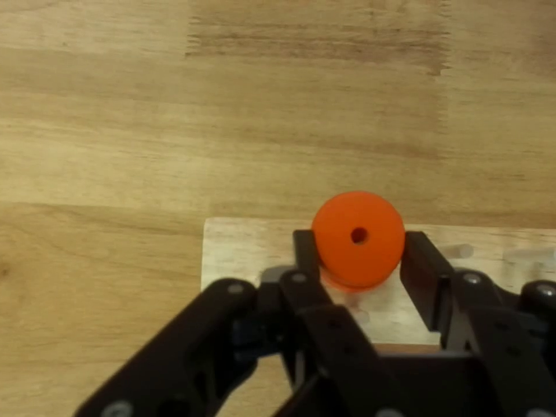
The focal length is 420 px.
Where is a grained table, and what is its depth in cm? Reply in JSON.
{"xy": [83, 145], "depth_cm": 20.4}
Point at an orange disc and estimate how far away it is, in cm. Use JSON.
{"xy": [358, 261], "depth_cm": 15.9}
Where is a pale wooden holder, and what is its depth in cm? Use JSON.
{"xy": [233, 249], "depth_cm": 20.0}
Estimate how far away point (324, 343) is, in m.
0.09
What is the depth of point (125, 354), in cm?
19.1
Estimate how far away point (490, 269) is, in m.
0.20
